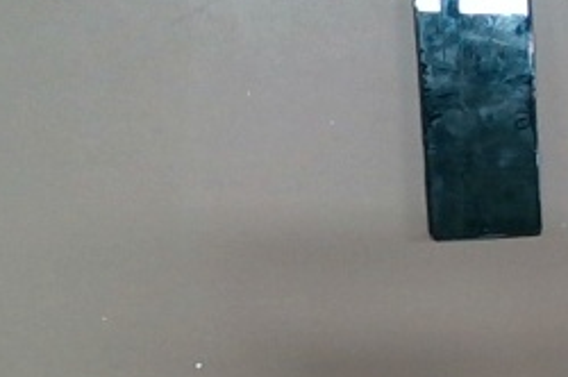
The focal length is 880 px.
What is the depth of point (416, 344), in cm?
58.2
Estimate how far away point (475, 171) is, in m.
0.558
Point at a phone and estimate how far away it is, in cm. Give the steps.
Pixel: (473, 30)
Edges: (423, 115), (534, 108)
Span in pixels = √((534 - 423)² + (115 - 108)²) = 111 px
Real span ≈ 6.9 cm
Distance from the camera = focal length × real span / span in pixels = 880 × 6.9 / 111 = 54.7 cm
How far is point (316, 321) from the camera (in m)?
0.579
